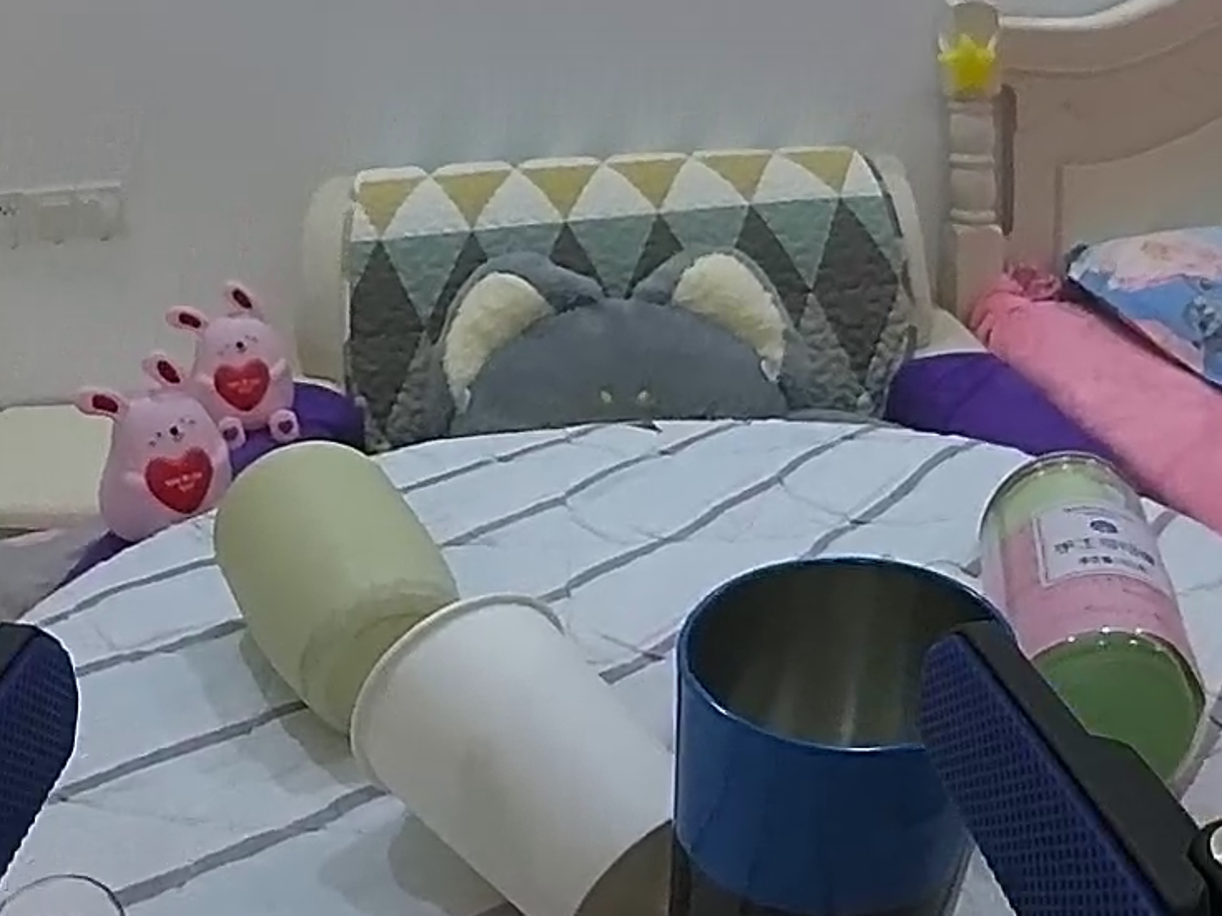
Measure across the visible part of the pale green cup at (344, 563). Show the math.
True size ~ 7.6 cm
Opposite edges: (249, 638), (413, 510)
Size in the image = sqrt((413 - 249)**2 + (638 - 510)**2) = 208 px
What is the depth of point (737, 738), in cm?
16.4
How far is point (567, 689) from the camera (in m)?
0.25
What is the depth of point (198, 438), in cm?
81.1
